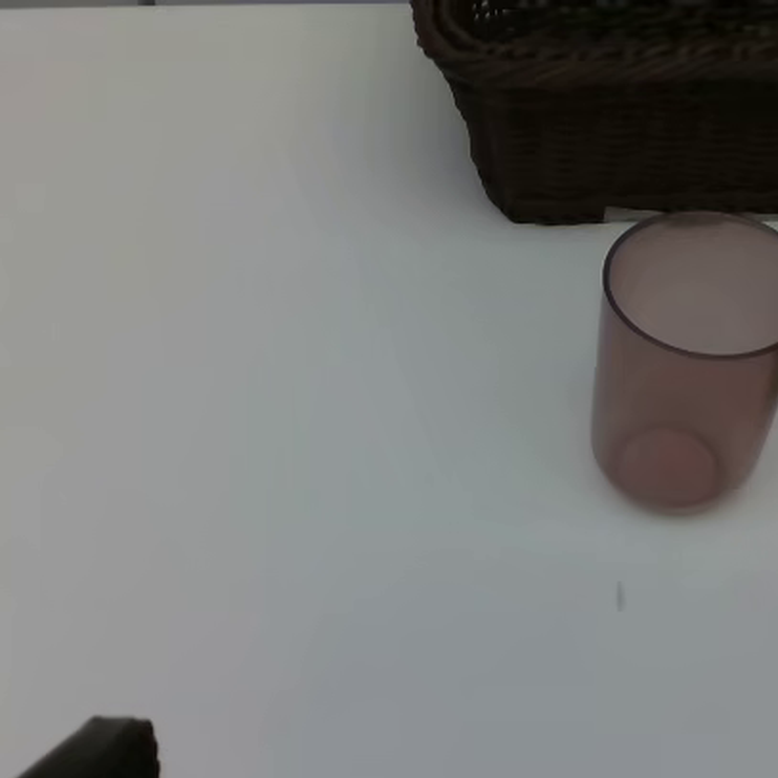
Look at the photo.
[request] In the end effector's frame, what displacement reaches the dark basket at (x=761, y=106) in centimetres?
[reply] 11.0 right, 2.5 up and 38.4 forward
[request] Lateral offset, tool tip to the mauve cup at (x=710, y=301) in centimetres?
[reply] 7.5 right
[request] How far does the arm still need to advance before the fingertips are even with the mauve cup at (x=710, y=301) in centimetres? Leave out the unit.
[reply] 28.2
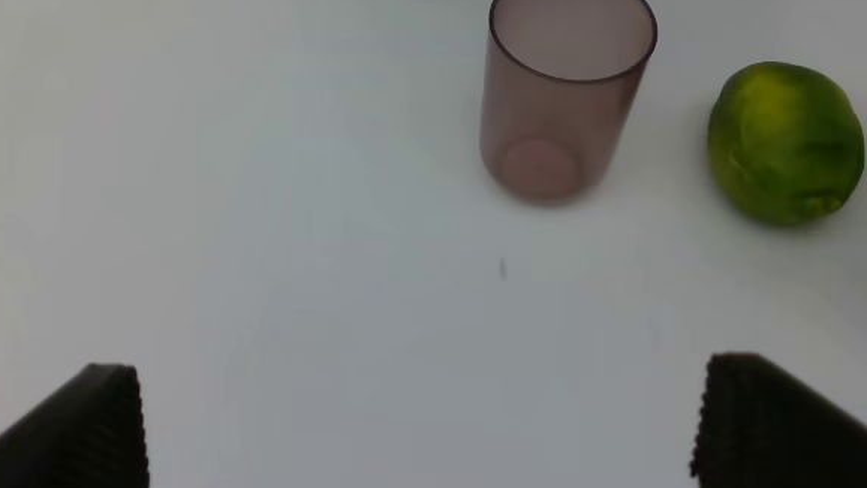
[request] Lateral offset, tool tip to the mauve cup at (x=572, y=35) in centimetres?
[reply] 7.5 right
[request] How far does the arm still need to advance before the fingertips are even with the mauve cup at (x=572, y=35) in centimetres? Leave out the unit.
[reply] 28.2
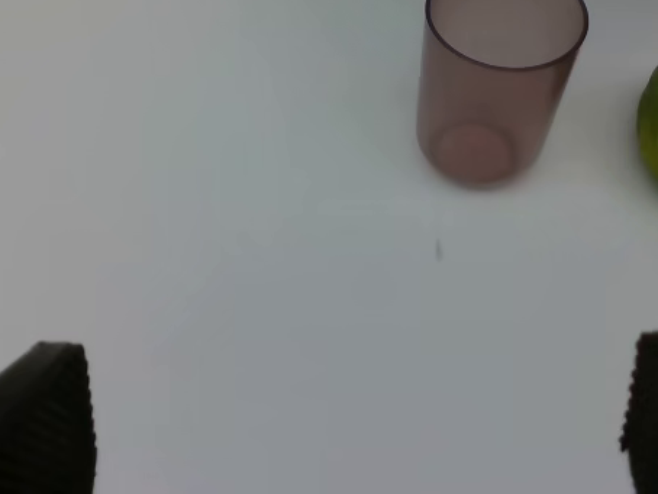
[request] Lateral offset, tool tip to the mauve cup at (x=506, y=26) in centimetres?
[reply] 7.5 right
[request] How far does the arm still need to advance before the fingertips are even with the mauve cup at (x=506, y=26) in centimetres? Leave out the unit.
[reply] 28.2
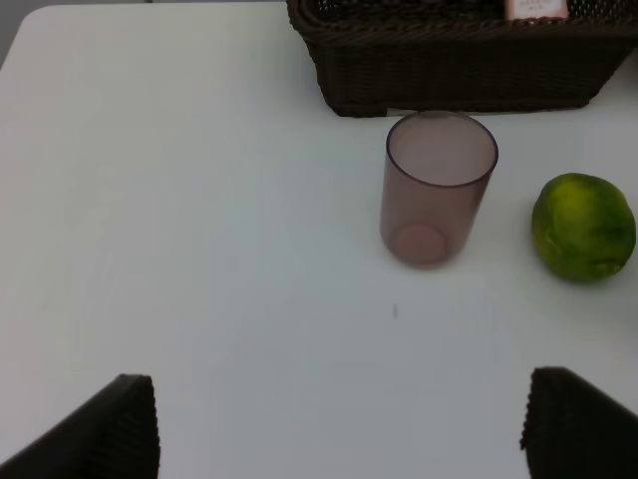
[request] Lateral offset, tool tip to the mauve cup at (x=442, y=157) in centimetres?
[reply] 7.5 right
[request] How far does the arm still need to advance before the fingertips are even with the green fruit at (x=583, y=224) in centimetres? Leave out the unit.
[reply] 26.9
